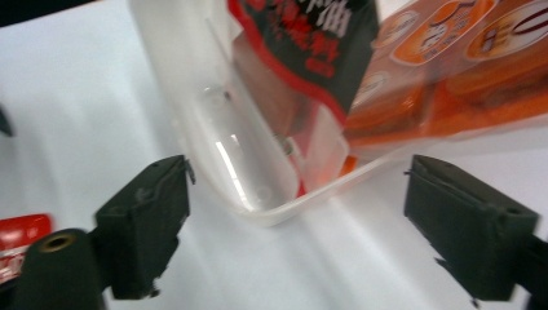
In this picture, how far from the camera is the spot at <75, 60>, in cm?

25.3 centimeters

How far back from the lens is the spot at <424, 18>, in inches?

7.4 inches

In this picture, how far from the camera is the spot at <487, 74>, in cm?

11.8 centimeters

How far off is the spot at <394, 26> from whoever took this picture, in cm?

21.7 centimeters

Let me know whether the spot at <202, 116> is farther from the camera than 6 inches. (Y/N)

Y

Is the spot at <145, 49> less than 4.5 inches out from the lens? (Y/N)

N

